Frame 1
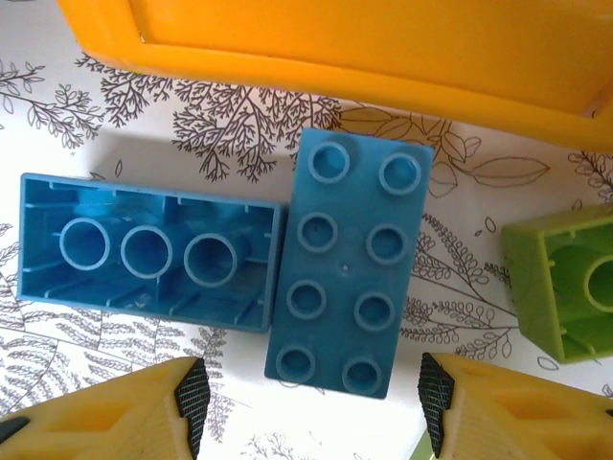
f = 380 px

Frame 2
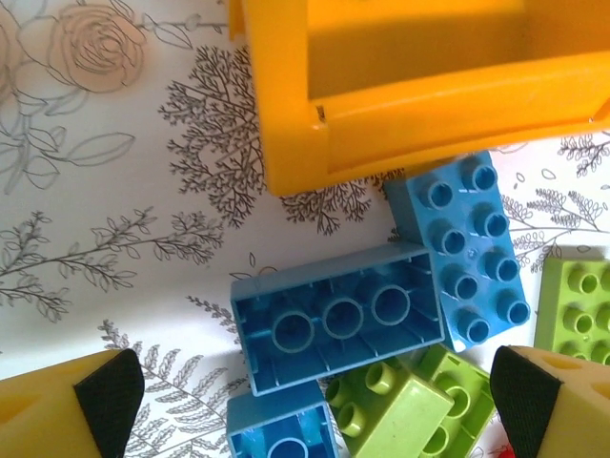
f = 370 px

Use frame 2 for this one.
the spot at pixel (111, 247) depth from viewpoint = 120 mm
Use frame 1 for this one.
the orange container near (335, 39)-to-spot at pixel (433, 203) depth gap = 37 mm
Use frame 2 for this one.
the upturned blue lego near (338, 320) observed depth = 119 mm
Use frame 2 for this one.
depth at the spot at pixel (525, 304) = 125 mm
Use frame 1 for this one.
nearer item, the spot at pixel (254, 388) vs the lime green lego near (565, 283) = the lime green lego near (565, 283)
